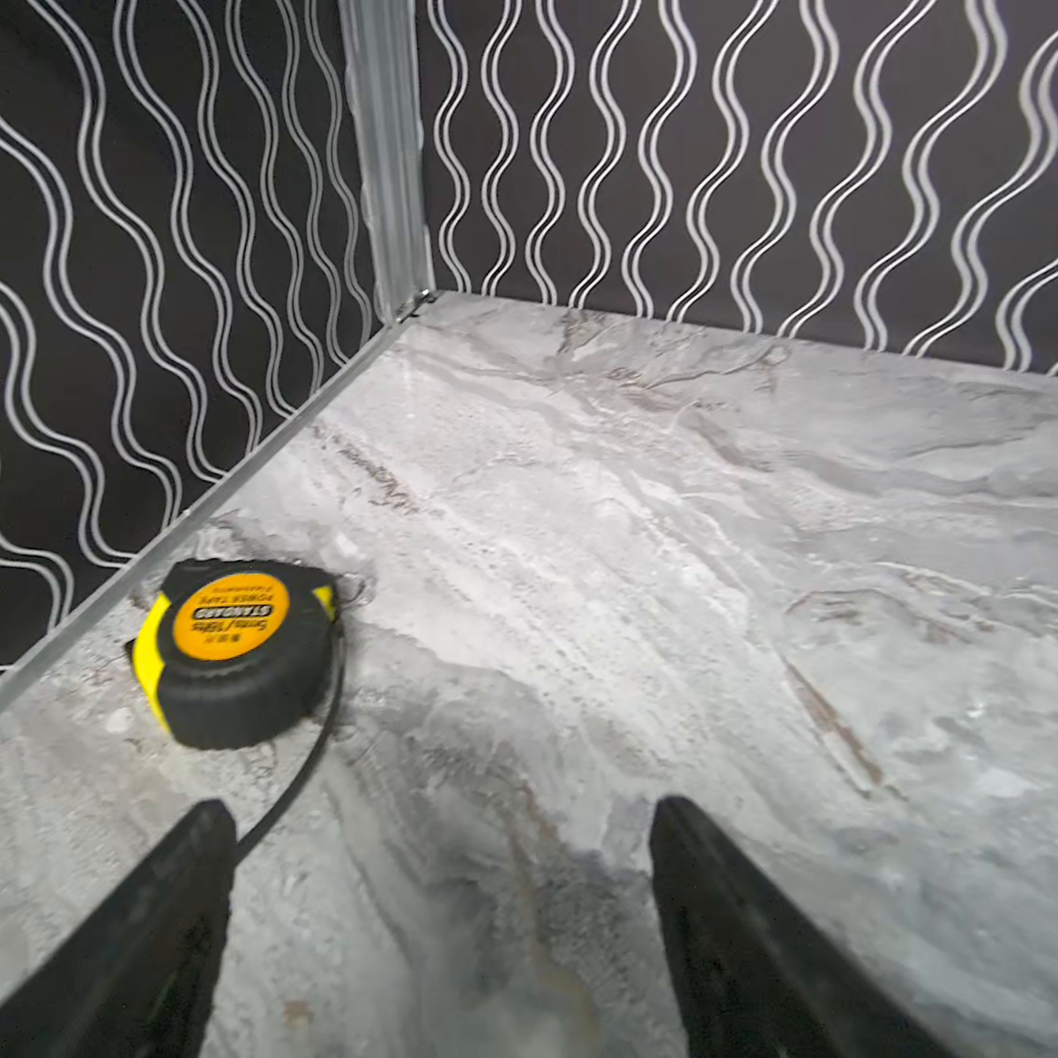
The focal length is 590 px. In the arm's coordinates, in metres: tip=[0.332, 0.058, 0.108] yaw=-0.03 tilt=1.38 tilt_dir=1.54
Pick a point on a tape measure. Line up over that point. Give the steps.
Tape measure: at (243, 649)
Going straight down, the gripper lands at: (454, 1018)
Error right in the picture ≈ -0.071 m
Error up in the picture ≈ 0.087 m
Picture right, in the arm's axes = (cos(yaw), sin(yaw)) = (cos(-0.03), sin(-0.03)) = (1.000, -0.030)
Picture up, in the arm's axes = (-sin(yaw), cos(yaw)) = (0.030, 1.000)
Move = error right · picture right + error up · picture up = -0.071 · (1.000, -0.030) + 0.087 · (0.030, 1.000) = (-0.068, 0.089) m
Target = tip + move = (0.332, 0.058) + (-0.068, 0.089) = (0.264, 0.147) m
Distance to move = √((-0.068)² + 0.089²) = 0.112 m
Lined up to begin with (within 0.02 m)? 0.112 ≥ 0.02, so no
